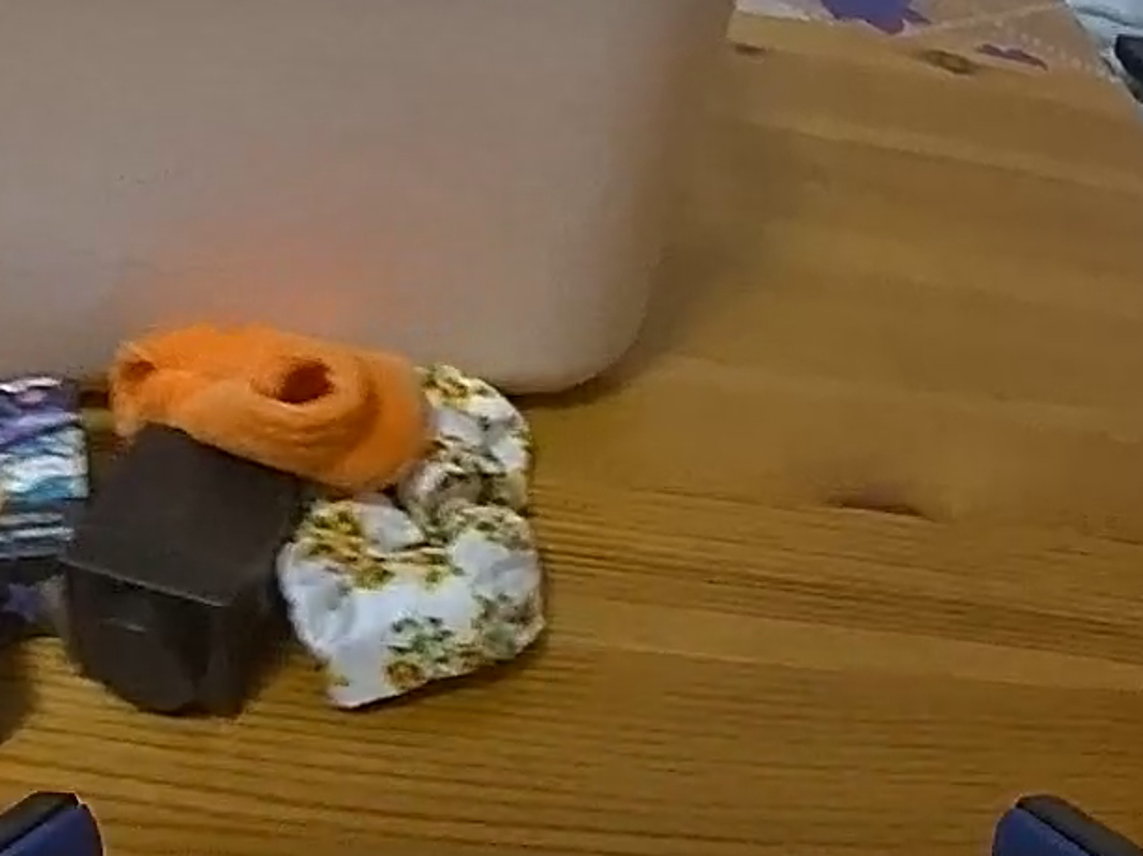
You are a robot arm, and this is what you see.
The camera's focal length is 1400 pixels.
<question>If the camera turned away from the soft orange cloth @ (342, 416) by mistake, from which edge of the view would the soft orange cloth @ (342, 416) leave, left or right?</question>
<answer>left</answer>
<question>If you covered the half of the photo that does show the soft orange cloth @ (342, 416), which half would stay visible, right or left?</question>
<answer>right</answer>
